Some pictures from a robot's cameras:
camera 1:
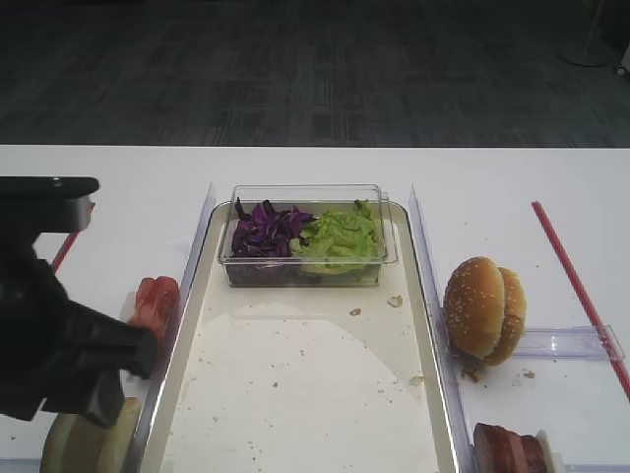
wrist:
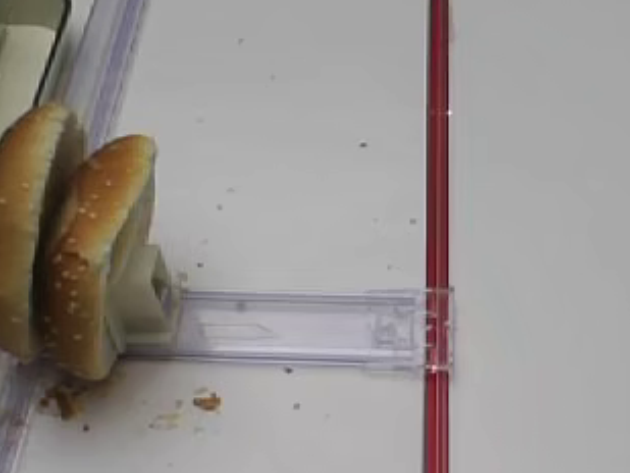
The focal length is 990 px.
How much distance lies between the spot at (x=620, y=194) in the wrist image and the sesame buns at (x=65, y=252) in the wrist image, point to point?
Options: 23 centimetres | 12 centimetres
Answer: 23 centimetres
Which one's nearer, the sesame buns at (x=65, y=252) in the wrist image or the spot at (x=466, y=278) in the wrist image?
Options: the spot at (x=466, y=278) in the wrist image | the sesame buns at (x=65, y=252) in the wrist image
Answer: the sesame buns at (x=65, y=252) in the wrist image
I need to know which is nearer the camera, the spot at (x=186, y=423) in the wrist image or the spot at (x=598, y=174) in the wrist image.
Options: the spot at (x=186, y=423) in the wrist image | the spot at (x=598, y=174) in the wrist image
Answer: the spot at (x=186, y=423) in the wrist image
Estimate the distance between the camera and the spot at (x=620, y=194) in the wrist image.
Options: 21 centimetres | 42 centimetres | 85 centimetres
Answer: 42 centimetres
